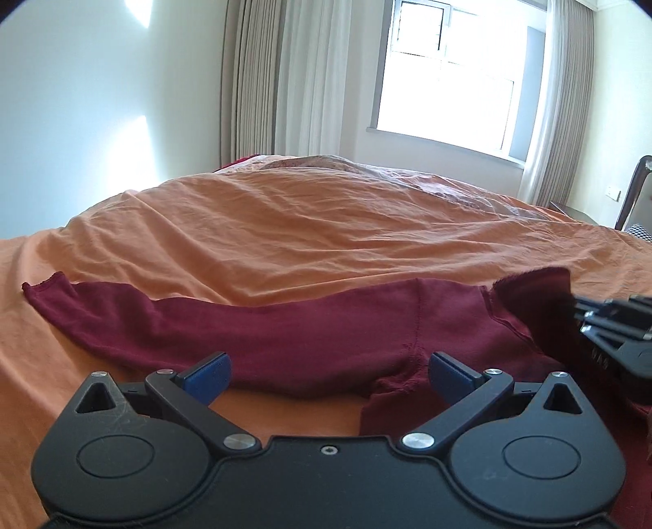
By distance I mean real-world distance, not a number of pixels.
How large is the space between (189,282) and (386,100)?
272.4 centimetres

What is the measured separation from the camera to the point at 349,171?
0.687 meters

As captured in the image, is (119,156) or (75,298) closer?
(75,298)

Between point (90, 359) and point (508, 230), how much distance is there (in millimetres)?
743

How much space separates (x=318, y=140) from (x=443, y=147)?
1072 millimetres

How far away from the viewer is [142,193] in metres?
0.508

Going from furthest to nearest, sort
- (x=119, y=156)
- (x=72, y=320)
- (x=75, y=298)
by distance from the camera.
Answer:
(x=119, y=156)
(x=75, y=298)
(x=72, y=320)

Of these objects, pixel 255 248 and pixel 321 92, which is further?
pixel 321 92

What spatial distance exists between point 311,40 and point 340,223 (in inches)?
94.80

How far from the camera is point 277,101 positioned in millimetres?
2290

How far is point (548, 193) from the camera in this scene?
2082 millimetres

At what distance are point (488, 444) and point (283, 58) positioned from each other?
9.253ft

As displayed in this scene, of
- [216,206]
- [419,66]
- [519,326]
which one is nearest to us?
[519,326]

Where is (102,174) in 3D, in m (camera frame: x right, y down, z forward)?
(-1.339, -0.618, 1.333)

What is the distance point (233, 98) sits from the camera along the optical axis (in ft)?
7.472

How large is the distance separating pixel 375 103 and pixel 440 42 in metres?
1.212

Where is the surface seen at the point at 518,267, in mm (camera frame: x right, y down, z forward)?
(328, -21, 461)

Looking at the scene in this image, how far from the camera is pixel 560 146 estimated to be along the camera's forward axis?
6.049 feet

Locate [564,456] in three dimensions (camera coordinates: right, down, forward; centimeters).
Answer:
(5.1, 3.9, 4.3)

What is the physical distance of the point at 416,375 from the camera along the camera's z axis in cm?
24.3

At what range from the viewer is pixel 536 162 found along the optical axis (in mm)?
2012

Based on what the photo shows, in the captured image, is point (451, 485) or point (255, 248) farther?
point (255, 248)

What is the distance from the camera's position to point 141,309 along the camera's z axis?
0.279 m
